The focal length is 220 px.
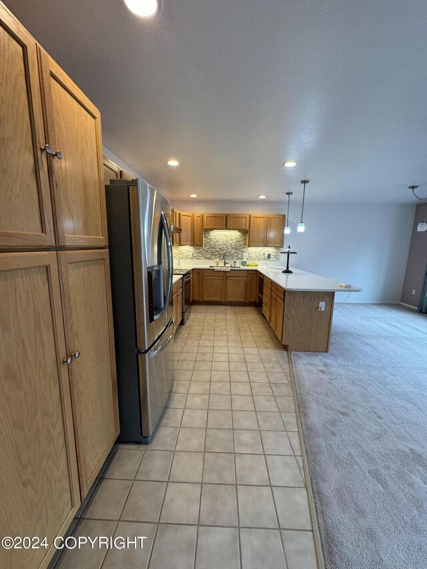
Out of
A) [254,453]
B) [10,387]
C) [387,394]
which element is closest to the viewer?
[10,387]

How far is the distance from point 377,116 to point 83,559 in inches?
133

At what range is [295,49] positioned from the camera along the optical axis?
1188mm

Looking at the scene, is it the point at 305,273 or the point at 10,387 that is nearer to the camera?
the point at 10,387

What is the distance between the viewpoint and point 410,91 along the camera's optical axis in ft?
4.99

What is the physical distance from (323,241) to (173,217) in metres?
3.91

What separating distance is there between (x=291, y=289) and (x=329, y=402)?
123 cm

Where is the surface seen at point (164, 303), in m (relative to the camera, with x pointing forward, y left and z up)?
(1.76, 0.39, -0.16)

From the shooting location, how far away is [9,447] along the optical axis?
2.25 feet

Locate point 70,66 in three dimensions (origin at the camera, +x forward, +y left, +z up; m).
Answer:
(1.36, 0.89, 1.36)

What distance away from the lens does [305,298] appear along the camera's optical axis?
2.86 meters

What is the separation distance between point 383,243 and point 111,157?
6.30 meters

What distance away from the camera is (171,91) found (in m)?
1.55

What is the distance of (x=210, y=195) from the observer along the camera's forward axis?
4.85 metres

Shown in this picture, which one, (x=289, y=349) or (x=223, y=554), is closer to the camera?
(x=223, y=554)

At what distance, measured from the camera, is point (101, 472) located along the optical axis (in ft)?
4.51

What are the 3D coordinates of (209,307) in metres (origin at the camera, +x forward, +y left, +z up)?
(5.22, 0.09, -0.56)

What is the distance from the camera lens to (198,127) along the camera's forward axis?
6.58ft

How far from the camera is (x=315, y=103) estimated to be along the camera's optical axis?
1.66 metres

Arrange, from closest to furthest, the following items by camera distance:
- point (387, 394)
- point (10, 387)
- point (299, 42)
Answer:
point (10, 387), point (299, 42), point (387, 394)

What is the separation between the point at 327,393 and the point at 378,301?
4.96 metres

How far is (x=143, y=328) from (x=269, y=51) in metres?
1.76

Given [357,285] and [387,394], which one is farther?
[357,285]
